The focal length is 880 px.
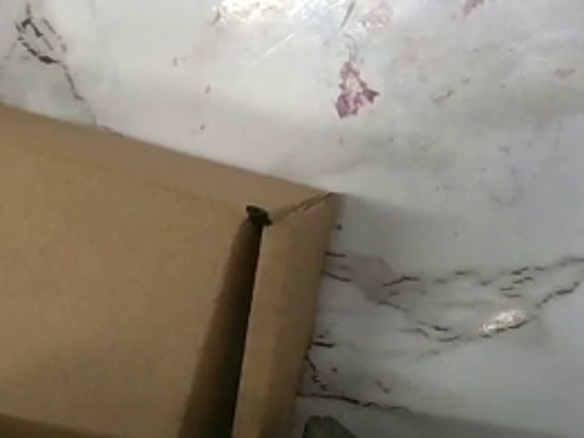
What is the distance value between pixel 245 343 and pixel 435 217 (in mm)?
36

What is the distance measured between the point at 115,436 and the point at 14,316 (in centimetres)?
2.7

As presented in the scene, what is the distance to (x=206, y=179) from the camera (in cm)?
14.5

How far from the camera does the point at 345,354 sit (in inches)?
6.11

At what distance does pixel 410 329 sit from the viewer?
0.15 m

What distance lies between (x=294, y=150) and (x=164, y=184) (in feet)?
0.09

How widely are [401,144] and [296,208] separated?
0.069ft

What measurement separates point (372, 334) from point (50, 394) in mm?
55

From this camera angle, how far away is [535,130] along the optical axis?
0.14 meters

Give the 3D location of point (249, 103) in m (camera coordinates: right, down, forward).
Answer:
(-0.008, -0.020, 0.158)

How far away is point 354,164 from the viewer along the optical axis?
0.15 metres

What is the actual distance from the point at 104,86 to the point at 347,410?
77mm

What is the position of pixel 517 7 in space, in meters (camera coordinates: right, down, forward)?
(0.032, -0.030, 0.136)

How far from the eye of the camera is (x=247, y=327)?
13.7 centimetres

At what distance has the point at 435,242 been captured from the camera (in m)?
0.15

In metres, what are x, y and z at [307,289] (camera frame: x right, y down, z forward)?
(0.002, 0.012, 0.148)

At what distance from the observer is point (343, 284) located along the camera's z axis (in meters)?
0.15

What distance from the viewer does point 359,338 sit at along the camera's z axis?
0.15m
